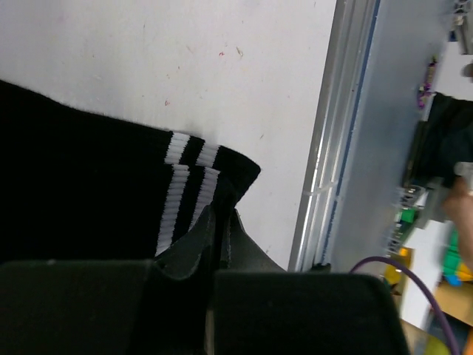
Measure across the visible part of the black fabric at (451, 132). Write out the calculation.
Real size ≈ 24.3 cm
Edge pixels: (441, 177), (460, 100)
Size in pixels = √((460 - 441)² + (177 - 100)²) = 79 px
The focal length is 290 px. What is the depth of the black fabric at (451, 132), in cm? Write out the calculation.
Distance = focal length · real size / size in pixels = 290 · 24.3 / 79 = 89.2 cm
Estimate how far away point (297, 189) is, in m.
0.263
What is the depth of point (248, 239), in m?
0.099
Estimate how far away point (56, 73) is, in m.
0.099
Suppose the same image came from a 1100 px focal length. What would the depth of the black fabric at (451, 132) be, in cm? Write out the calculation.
Distance = focal length · real size / size in pixels = 1100 · 24.3 / 79 = 338.4 cm
